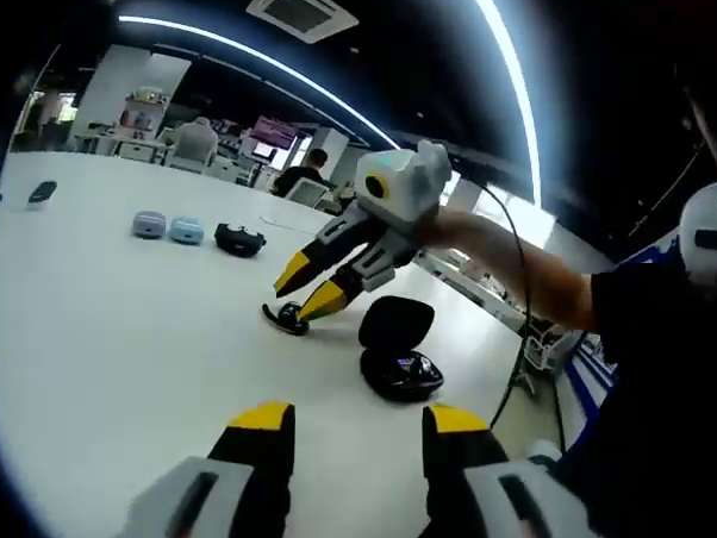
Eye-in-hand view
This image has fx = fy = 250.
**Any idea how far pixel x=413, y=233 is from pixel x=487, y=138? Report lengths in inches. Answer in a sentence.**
The Euclidean distance from pixel x=413, y=233 to pixel x=487, y=138 measures 159.2 in.

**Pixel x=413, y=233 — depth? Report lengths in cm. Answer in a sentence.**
From the lens, pixel x=413, y=233 is about 23.3 cm away.

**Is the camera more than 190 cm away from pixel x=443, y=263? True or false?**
true

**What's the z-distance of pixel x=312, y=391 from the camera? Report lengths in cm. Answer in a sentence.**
Measured from the camera, pixel x=312, y=391 is 16.0 cm away.

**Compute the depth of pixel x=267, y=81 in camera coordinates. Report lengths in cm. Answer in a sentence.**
Measured from the camera, pixel x=267, y=81 is 381.4 cm away.

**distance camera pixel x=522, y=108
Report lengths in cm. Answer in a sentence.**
Pixel x=522, y=108 has a depth from the camera of 165.5 cm.

